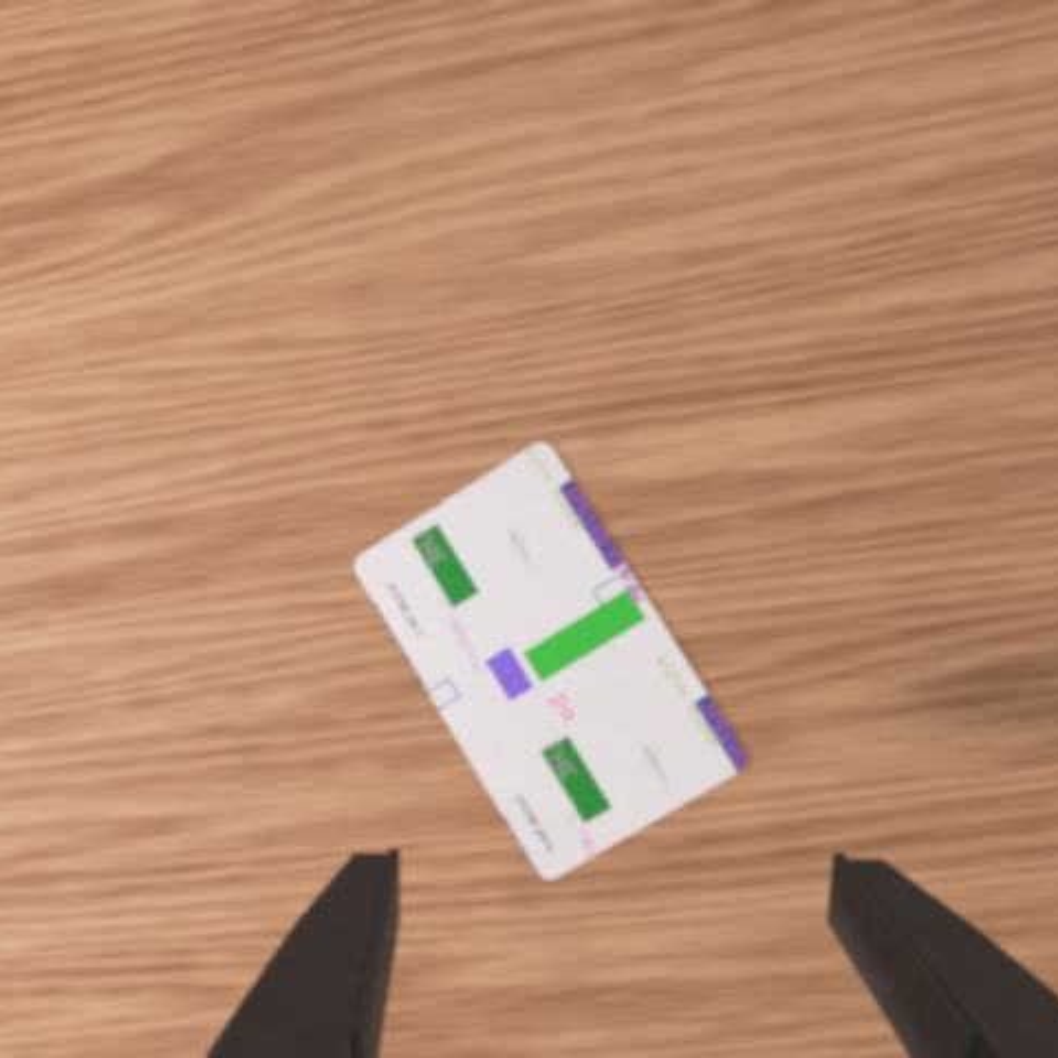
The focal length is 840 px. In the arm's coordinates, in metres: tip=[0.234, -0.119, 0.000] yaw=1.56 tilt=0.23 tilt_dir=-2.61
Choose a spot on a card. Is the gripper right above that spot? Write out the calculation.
Card: at (547, 662)
Where the gripper would land: (606, 769)
Offset right in the picture ≈ -0.013 m
Offset up in the picture ≈ 0.024 m
Picture right, in the arm's axes = (cos(yaw), sin(yaw)) = (cos(1.56), sin(1.56)) = (0.011, 1.000)
Picture up, in the arm's axes = (-sin(yaw), cos(yaw)) = (-1.000, 0.011)
Move = offset right × picture right + offset up × picture up = -0.013 × (0.011, 1.000) + 0.024 × (-1.000, 0.011) = (-0.024, -0.013) m
New position = tip + move = (0.234, -0.119) + (-0.024, -0.013) = (0.210, -0.132) m
Distance to move = √((-0.024)² + (-0.013)²) = 0.027 m
Lined up (within 0.02 m)? 0.027 ≥ 0.02, so no
